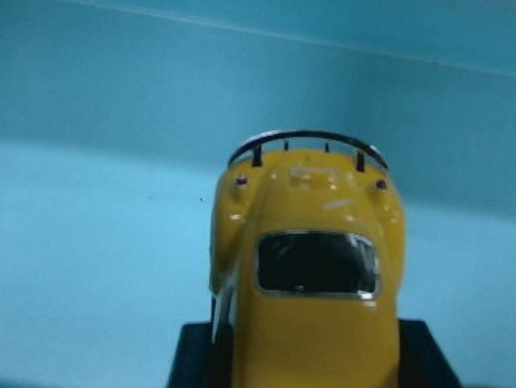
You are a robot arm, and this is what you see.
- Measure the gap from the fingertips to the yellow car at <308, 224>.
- approx. 44 millimeters
